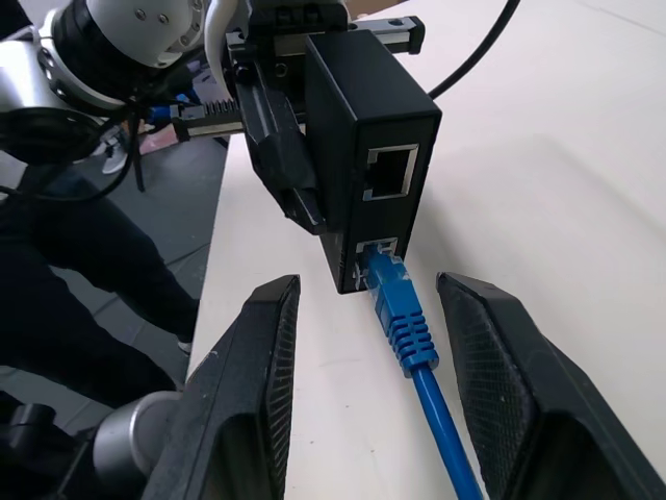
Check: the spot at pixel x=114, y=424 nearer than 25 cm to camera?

No.

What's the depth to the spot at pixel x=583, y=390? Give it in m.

0.061 m or so.

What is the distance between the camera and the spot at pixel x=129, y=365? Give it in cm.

That's 76.2 cm.

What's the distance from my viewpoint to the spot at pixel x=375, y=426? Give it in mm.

The camera is 181 mm from the spot at pixel x=375, y=426.

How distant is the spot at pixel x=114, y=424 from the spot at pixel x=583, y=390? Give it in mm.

Around 368 mm.

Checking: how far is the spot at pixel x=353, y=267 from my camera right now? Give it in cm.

12.6 cm from the camera.

